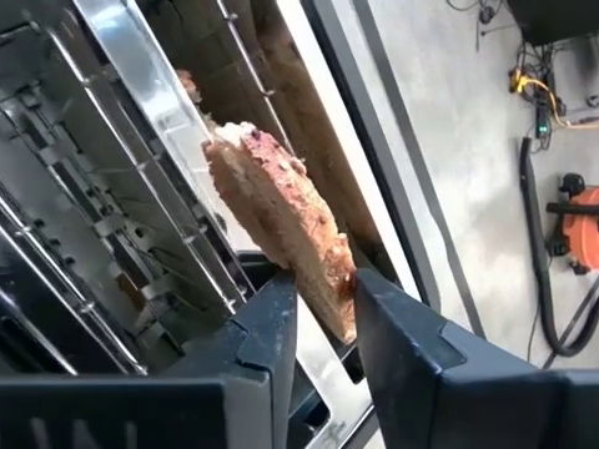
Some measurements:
How far is the toaster at <46, 198> from where the picture was taken?
Options: 0.09 meters | 0.14 meters | 0.31 meters | 0.21 meters
Answer:
0.21 meters
How far is the spot at <323, 387> from where the picture was taken?
Options: 0.32 meters | 0.20 meters | 0.09 meters | 0.13 meters
Answer:
0.13 meters
How far is the toast slice at <277, 225> from where the picture was taken?
Options: 0.10 meters | 0.07 meters
Answer:
0.10 meters
How far is the spot at <219, 33> from where the picture was taken?
Options: 0.21 meters | 0.33 meters | 0.13 meters | 0.51 meters
Answer:
0.13 meters
How far is the spot at <477, 195> from where the picture was taken?
Options: 1.00 meters | 0.48 meters | 2.10 meters
Answer:
2.10 meters
How far is the spot at <590, 171> from where the picture was taken?
Options: 2.89 meters | 5.29 meters | 1.58 meters
Answer:
2.89 meters
Is the spot at <492, 258> in excess of 3 meters from the lens?
Options: Yes | No
Answer:
No
